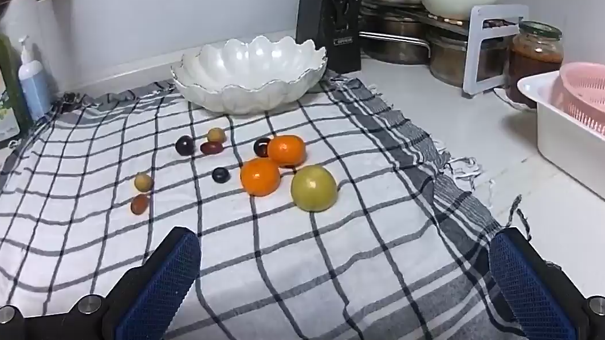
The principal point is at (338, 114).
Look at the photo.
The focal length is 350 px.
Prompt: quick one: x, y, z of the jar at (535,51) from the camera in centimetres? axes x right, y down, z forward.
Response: (33.0, -12.6, 54.1)

